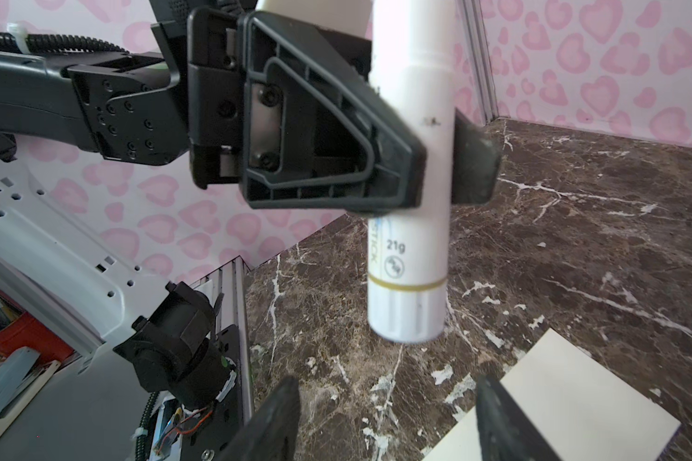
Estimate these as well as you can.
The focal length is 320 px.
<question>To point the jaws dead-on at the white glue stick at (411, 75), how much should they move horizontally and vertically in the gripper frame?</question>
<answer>0.8 cm to the right, then 7.5 cm up</answer>
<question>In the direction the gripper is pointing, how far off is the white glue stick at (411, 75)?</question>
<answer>2.4 cm</answer>
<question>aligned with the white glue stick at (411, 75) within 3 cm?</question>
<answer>no</answer>
